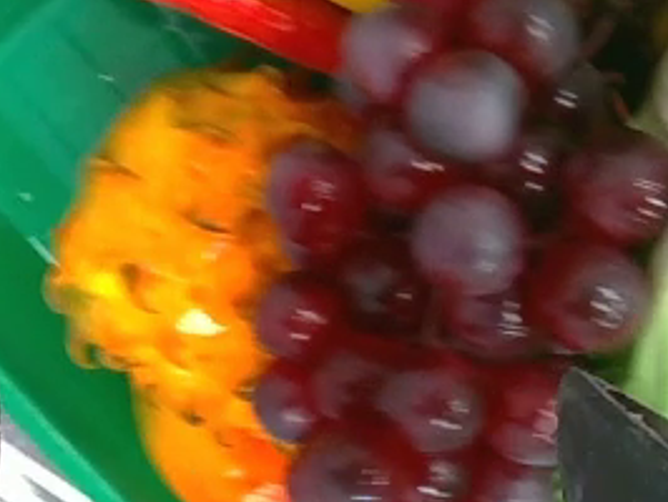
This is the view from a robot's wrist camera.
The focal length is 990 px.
Operator: How far off is the spot at 626,410 from whoever took this picture?
Options: 0.040 metres | 0.072 metres | 0.228 metres | 0.128 metres
Robot: 0.128 metres
Operator: Please tell me the depth of the spot at 285,299 as seen from the camera.
Options: 0.133 metres | 0.212 metres
Robot: 0.212 metres
Operator: What's the depth of the spot at 375,445 in this frame?
Options: 0.192 metres | 0.401 metres
Robot: 0.192 metres
